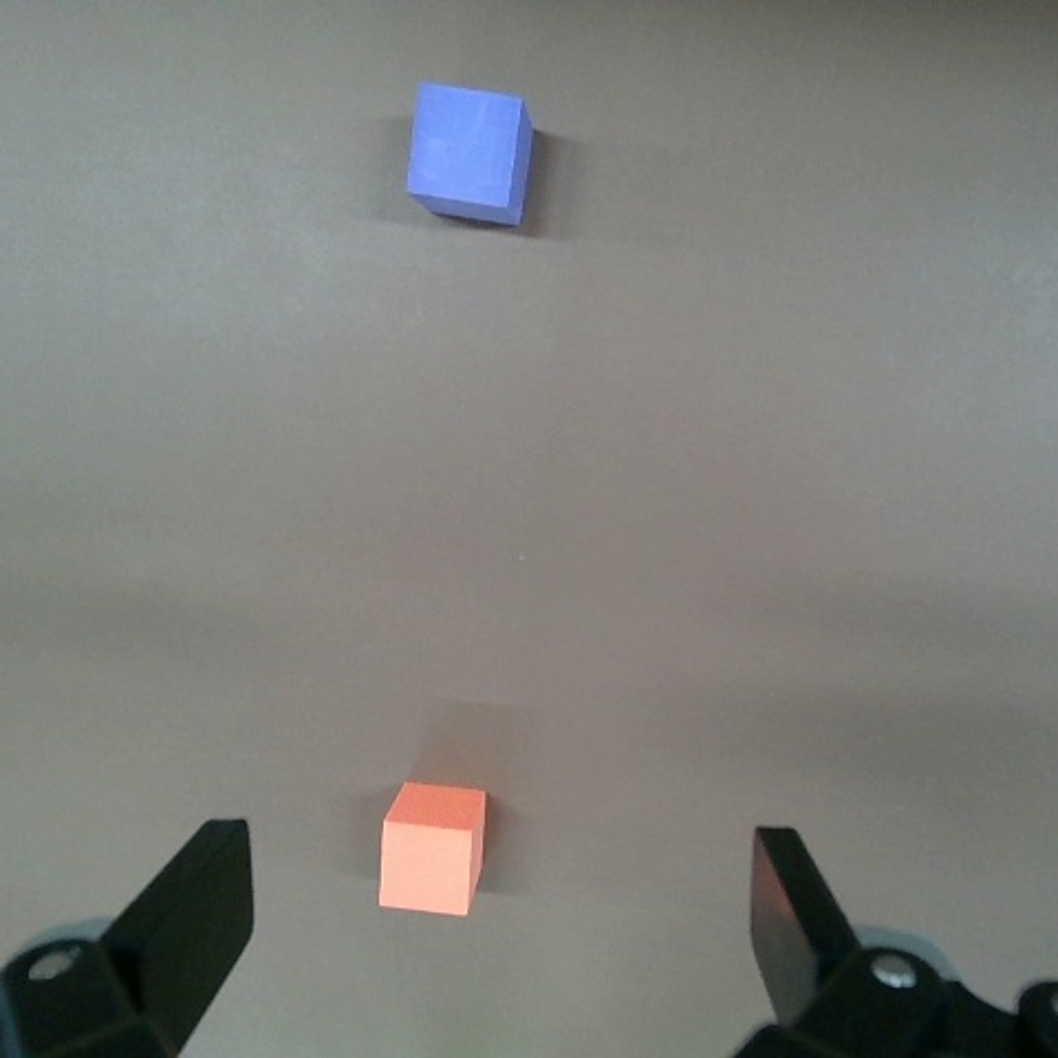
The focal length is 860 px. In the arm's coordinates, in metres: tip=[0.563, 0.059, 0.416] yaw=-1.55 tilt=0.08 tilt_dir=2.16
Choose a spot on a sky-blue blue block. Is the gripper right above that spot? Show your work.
Sky-blue blue block: pixel (468, 164)
Spot straight below the gripper: (584, 522)
Error right in the image ~ -0.062 m
Error up in the image ~ 0.215 m
Image right, in the arm's axes = (cos(yaw), sin(yaw)) = (cos(-1.55), sin(-1.55)) = (0.021, -1.000)
Image up, in the arm's axes = (-sin(yaw), cos(yaw)) = (1.000, 0.021)
Move = error right * image right + error up * image up = -0.062 * (0.021, -1.000) + 0.215 * (1.000, 0.021) = (0.214, 0.067) m
Target = tip + move = (0.563, 0.059) + (0.214, 0.067) = (0.777, 0.126) m
Distance to move = sqrt(0.214**2 + 0.067**2) = 0.224 m
Lined up (within 0.02 m)? 0.224 >= 0.02, so no
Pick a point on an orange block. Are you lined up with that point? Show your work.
Orange block: pixel (435, 825)
Spot straight below the gripper: (584, 522)
Error right in the image ~ -0.099 m
Error up in the image ~ -0.198 m
Image right, in the arm's axes = (cos(yaw), sin(yaw)) = (cos(-1.55), sin(-1.55)) = (0.021, -1.000)
Image up, in the arm's axes = (-sin(yaw), cos(yaw)) = (1.000, 0.021)
Move = error right * image right + error up * image up = -0.099 * (0.021, -1.000) + (-0.198) * (1.000, 0.021) = (-0.200, 0.095) m
Target = tip + move = (0.563, 0.059) + (-0.200, 0.095) = (0.363, 0.154) m
Distance to move = sqrt((-0.200)**2 + 0.095**2) = 0.221 m
Lined up (within 0.02 m)? 0.221 >= 0.02, so no
